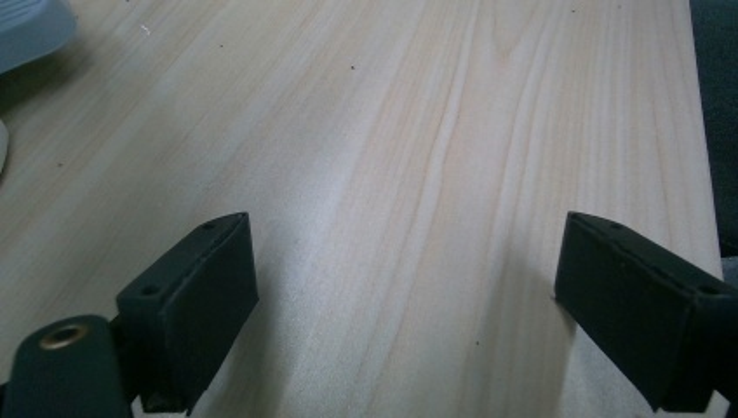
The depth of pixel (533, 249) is 11.0 centimetres.
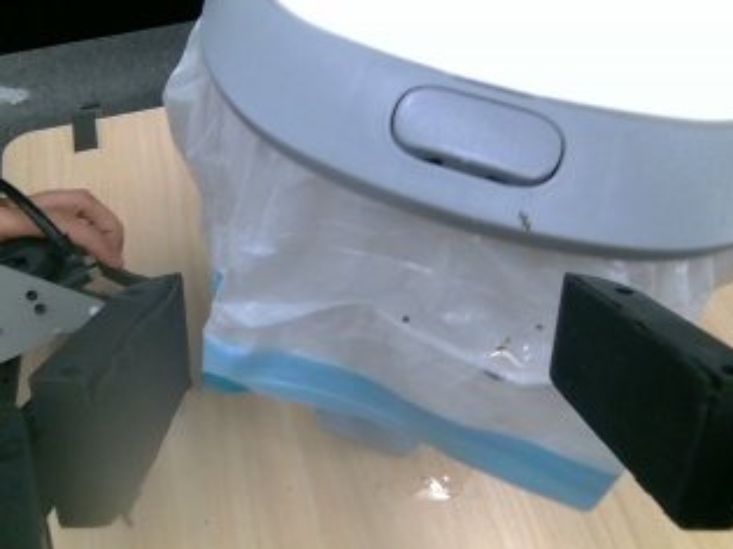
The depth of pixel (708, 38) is 14.8 centimetres.
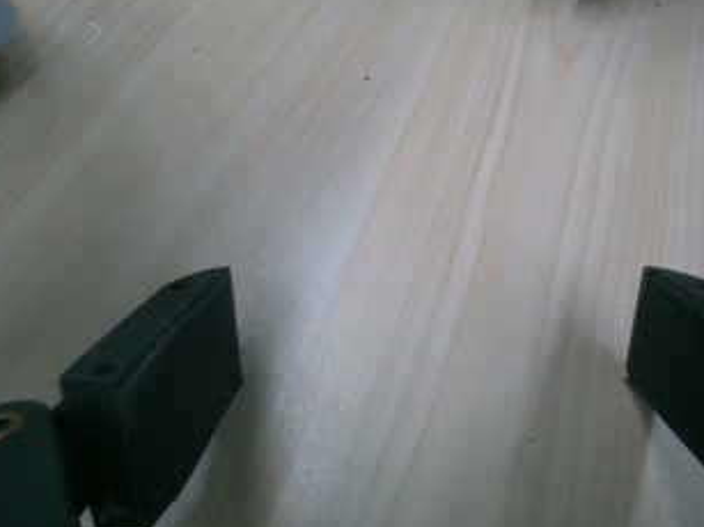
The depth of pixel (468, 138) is 13.2 centimetres.
